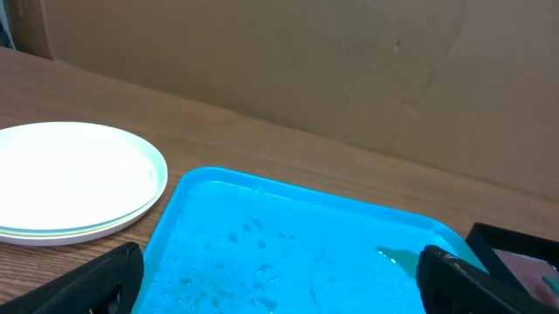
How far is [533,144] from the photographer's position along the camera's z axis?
2.106 feet

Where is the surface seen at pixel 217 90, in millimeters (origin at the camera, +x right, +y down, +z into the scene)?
(-137, -144, 602)

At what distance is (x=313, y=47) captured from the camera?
53.5 cm

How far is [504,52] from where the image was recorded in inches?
20.93

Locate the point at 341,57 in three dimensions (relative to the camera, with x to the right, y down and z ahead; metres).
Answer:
(0.116, -0.193, 0.540)

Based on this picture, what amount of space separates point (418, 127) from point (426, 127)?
0.017m

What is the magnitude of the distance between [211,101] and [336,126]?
0.277 metres

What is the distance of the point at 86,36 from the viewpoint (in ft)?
1.919

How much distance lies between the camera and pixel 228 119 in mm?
555

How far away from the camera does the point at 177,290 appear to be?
9.49 inches

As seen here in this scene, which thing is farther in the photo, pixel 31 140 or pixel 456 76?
pixel 456 76

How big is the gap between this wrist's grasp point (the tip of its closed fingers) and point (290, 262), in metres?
0.220

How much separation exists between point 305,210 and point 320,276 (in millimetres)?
101

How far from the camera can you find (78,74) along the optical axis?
53.1cm

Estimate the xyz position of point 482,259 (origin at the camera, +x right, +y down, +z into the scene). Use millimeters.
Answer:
(270, 136, 376)

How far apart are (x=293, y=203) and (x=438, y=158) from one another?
0.450m

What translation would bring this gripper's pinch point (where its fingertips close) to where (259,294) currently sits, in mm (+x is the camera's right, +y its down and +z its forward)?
(-19, 92, 165)

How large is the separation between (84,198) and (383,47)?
0.521 m

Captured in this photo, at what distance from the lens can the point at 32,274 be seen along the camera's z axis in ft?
0.712

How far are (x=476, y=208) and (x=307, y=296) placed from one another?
0.453m

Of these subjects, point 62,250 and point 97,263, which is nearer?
point 97,263

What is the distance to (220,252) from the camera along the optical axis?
0.286 meters

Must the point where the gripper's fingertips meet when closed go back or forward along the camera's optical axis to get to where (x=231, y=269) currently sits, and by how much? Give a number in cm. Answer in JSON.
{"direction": "forward", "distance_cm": 17.8}

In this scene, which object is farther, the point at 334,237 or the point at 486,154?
the point at 486,154

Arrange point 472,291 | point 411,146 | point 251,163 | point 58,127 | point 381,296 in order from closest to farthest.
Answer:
point 472,291
point 381,296
point 58,127
point 251,163
point 411,146

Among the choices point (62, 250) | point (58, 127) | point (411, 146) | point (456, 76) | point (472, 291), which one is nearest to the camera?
point (472, 291)

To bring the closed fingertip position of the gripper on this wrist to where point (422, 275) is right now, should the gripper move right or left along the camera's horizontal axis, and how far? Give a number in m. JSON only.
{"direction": "right", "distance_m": 0.048}
